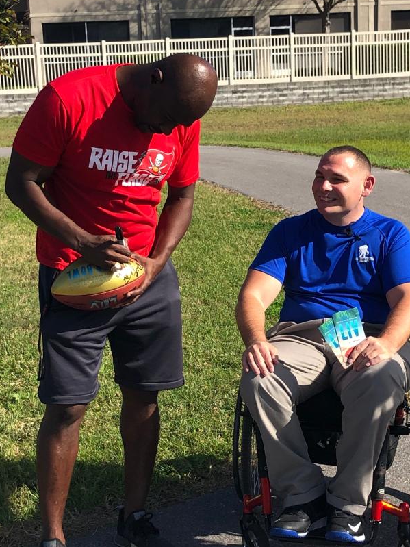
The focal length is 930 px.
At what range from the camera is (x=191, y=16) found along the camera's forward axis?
4314 centimetres

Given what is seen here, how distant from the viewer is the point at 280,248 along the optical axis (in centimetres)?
398

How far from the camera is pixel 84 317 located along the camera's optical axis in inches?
134

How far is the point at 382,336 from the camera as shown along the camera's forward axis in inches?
140

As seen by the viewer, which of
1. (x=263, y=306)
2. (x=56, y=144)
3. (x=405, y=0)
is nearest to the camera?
(x=56, y=144)

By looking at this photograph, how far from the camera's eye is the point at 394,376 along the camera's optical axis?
11.1ft

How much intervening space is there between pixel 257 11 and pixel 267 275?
41.5m

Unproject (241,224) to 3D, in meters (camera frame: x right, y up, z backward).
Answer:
(0.44, 0.60, -11.27)

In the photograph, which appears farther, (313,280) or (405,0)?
(405,0)

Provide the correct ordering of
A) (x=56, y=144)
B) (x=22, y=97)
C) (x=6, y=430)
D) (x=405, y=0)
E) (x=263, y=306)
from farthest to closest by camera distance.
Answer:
(x=405, y=0) → (x=22, y=97) → (x=6, y=430) → (x=263, y=306) → (x=56, y=144)

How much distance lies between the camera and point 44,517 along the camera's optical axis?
11.4 feet

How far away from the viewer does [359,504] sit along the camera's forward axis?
131 inches

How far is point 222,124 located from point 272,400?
24.7m

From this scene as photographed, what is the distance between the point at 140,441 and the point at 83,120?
4.31ft

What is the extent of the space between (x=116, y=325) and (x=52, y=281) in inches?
11.5

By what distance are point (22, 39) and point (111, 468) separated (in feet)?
10.2

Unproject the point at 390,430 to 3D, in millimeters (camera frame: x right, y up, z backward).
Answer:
(696, -588, -3457)

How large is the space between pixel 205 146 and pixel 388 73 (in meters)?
14.7

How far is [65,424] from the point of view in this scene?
3.44m

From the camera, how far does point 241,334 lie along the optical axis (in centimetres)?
370

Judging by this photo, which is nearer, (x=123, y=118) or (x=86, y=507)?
(x=123, y=118)

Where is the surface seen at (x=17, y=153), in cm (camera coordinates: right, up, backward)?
(-66, 42, -330)

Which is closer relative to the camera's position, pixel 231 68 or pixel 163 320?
pixel 163 320
